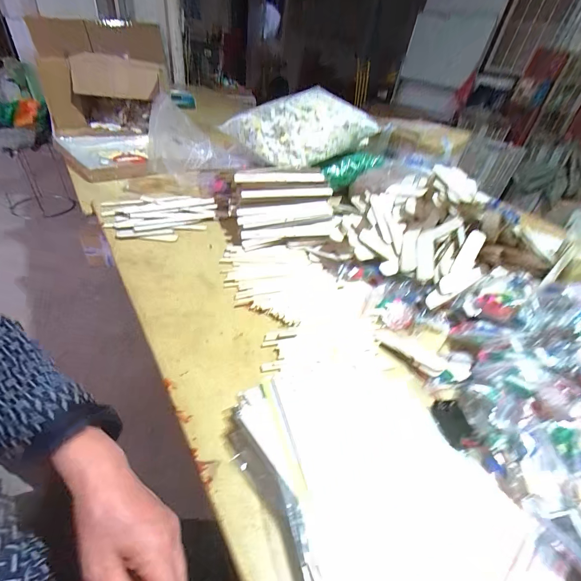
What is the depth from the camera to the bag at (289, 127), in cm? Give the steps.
Edge pixels: (218, 128), (380, 132)
True size parallel to the image plane: about 45.1 cm
Size in pixels = sqrt((380 - 218)^2 + (132 - 128)^2) = 162 px
Focal length: about 300 px
Depth = focal length * true size / size in pixels = 300 * 45.1 / 162 = 83.5 cm
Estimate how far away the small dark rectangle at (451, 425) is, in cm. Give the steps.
Edge pixels: (439, 400), (466, 449)
True size parallel to the image plane: about 6.6 cm
Size in pixels = sqrt((466 - 439)^2 + (449 - 400)^2) = 56 px
Depth = focal length * true size / size in pixels = 300 * 6.6 / 56 = 35.4 cm
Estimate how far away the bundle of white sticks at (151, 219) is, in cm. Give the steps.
Edge pixels: (99, 218), (217, 218)
True size parallel to the image plane: about 25.9 cm
Size in pixels = 217 - 99 = 118 px
Depth = focal length * true size / size in pixels = 300 * 25.9 / 118 = 65.8 cm
